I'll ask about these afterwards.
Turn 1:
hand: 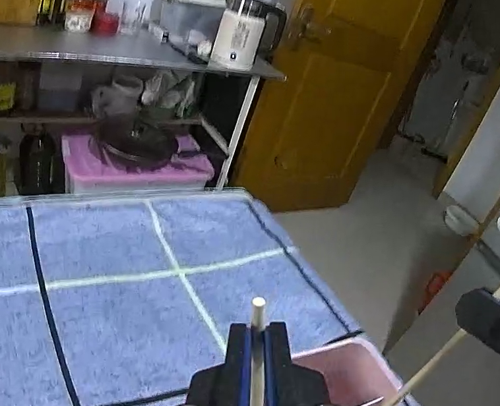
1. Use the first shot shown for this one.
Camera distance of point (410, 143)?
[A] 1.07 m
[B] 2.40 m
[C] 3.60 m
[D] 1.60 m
[C] 3.60 m
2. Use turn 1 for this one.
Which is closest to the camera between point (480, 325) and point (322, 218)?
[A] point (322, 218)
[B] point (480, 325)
[B] point (480, 325)
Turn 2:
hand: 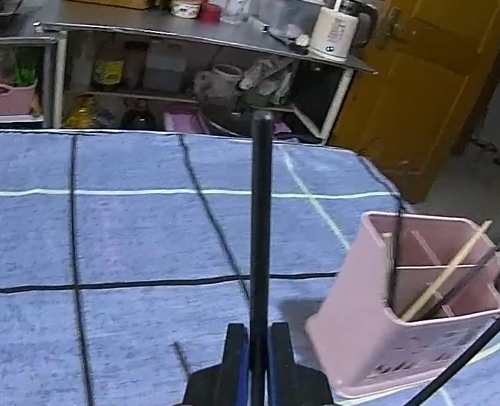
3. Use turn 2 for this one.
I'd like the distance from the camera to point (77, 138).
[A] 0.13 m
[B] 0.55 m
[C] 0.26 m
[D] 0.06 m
[B] 0.55 m
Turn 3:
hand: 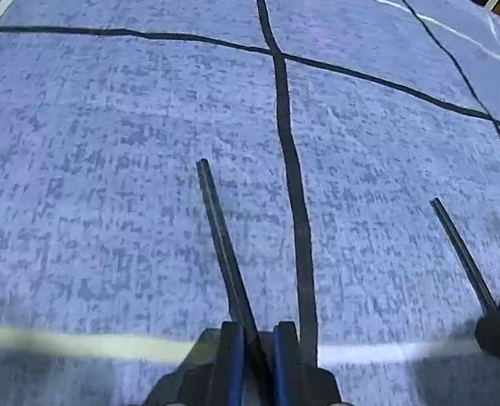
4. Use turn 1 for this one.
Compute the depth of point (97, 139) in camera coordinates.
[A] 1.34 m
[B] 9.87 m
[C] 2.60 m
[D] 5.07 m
[A] 1.34 m
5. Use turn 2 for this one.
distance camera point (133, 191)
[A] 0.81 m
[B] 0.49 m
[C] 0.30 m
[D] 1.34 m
[B] 0.49 m
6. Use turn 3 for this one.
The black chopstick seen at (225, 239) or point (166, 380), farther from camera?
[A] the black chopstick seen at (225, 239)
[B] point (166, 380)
[A] the black chopstick seen at (225, 239)
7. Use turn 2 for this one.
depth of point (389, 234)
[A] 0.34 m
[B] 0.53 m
[A] 0.34 m
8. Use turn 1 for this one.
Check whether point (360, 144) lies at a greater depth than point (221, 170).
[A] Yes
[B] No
[A] Yes
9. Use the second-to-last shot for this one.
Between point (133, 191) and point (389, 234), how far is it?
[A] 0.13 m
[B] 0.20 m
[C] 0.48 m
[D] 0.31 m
[D] 0.31 m
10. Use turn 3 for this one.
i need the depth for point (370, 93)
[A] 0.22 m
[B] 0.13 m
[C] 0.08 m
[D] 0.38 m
[A] 0.22 m
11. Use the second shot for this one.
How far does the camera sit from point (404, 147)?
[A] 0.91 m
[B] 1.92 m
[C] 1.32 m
[B] 1.92 m
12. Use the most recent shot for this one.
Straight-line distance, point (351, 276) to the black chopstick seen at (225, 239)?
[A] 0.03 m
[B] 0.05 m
[B] 0.05 m
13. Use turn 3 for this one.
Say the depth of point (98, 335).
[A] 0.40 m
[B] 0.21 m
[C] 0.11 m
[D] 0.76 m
[C] 0.11 m
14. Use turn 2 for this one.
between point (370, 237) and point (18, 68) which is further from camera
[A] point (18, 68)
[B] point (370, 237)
[A] point (18, 68)
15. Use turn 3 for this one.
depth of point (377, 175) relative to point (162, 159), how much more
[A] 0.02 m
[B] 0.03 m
[B] 0.03 m
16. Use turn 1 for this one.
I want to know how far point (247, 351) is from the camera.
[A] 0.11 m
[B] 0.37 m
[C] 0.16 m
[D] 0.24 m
[A] 0.11 m
